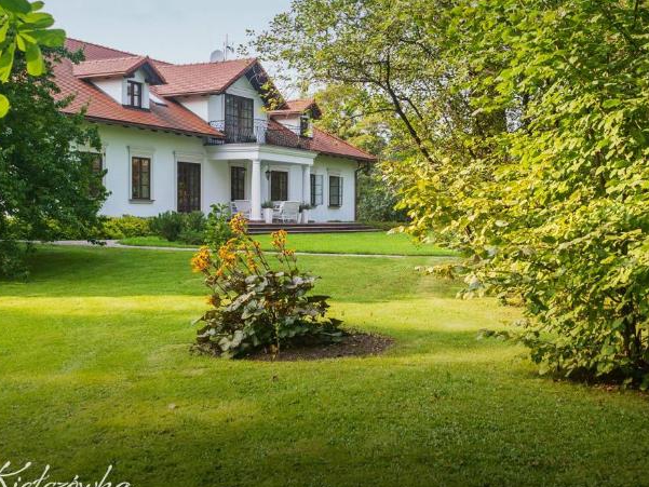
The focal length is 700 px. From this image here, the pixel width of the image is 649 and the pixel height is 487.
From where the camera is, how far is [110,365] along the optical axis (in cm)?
610

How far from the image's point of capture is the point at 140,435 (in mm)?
4215

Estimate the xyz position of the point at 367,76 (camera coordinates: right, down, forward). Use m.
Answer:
(0.76, -2.92, 12.17)

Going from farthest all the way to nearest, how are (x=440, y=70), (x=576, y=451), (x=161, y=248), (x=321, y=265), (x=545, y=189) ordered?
(x=161, y=248)
(x=321, y=265)
(x=440, y=70)
(x=545, y=189)
(x=576, y=451)

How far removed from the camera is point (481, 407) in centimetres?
463

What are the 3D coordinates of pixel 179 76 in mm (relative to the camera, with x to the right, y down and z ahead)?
(-5763, -6728, 28644)

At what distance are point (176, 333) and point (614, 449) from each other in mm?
4864

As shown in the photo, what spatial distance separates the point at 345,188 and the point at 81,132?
67.5ft

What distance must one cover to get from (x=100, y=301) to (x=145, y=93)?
16244 millimetres

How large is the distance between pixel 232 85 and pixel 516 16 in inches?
928

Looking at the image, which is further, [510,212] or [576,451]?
[510,212]

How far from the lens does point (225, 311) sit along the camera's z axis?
6697mm

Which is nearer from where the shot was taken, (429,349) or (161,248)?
(429,349)

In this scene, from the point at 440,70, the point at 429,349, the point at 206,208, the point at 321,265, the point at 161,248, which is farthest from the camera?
the point at 206,208

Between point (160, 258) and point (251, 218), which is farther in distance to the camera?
point (251, 218)

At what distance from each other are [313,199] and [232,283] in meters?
25.4

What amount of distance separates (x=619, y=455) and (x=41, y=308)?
7.71 m

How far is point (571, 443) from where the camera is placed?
3.92 m

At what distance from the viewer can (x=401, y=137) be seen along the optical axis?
41.8ft

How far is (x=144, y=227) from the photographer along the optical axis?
21.8 meters

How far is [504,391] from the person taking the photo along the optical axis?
16.5 ft

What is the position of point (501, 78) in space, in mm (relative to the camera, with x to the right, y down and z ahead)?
(1208, -1127, 4683)

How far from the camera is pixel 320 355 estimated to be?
253 inches
